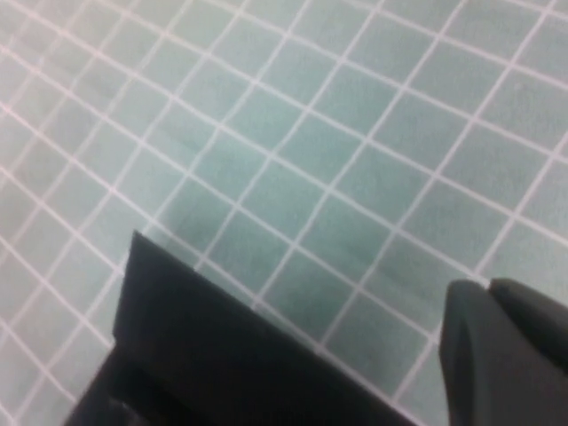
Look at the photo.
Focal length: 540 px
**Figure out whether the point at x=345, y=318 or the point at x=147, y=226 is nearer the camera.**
point at x=345, y=318

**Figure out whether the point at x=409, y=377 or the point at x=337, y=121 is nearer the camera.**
point at x=409, y=377

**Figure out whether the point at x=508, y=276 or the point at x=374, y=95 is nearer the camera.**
point at x=508, y=276

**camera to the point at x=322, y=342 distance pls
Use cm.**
31.6

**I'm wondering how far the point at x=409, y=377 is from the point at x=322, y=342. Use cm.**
5.2

